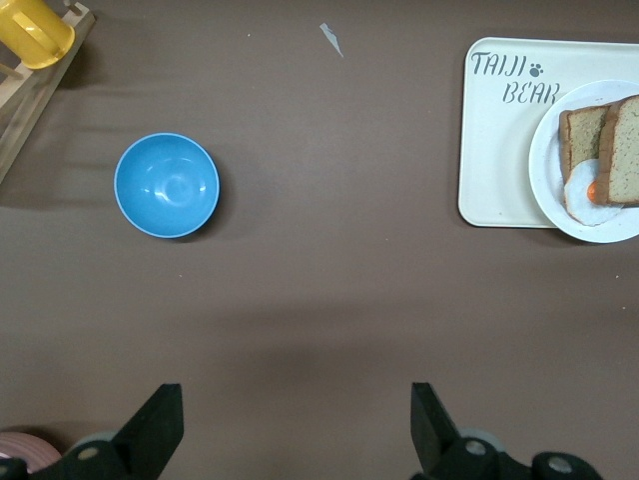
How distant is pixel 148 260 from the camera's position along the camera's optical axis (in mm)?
552

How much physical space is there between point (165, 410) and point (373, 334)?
0.464 m

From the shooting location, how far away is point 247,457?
0.578m

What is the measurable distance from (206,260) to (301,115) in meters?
0.246

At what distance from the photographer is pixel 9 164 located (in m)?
0.521

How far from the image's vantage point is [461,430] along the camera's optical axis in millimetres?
588

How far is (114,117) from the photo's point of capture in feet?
1.755

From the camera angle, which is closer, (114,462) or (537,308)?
(114,462)

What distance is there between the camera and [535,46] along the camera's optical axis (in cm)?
55.1

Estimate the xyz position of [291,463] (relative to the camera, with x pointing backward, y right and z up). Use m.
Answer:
(-0.581, -0.047, -0.331)

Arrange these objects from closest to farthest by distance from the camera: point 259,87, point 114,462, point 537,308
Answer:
point 114,462 < point 259,87 < point 537,308

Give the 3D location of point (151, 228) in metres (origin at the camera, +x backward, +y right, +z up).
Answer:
(-0.519, -0.231, 0.021)

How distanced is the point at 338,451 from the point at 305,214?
36.0 centimetres

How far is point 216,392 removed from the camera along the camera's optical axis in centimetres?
57.0

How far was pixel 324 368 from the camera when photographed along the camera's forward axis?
1.880 ft

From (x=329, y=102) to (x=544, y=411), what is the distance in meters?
0.565

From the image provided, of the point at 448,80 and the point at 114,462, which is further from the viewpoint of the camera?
the point at 448,80

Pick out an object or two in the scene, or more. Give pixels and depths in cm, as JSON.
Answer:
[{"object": "fried egg", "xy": [586, 195], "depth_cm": 53.7}]
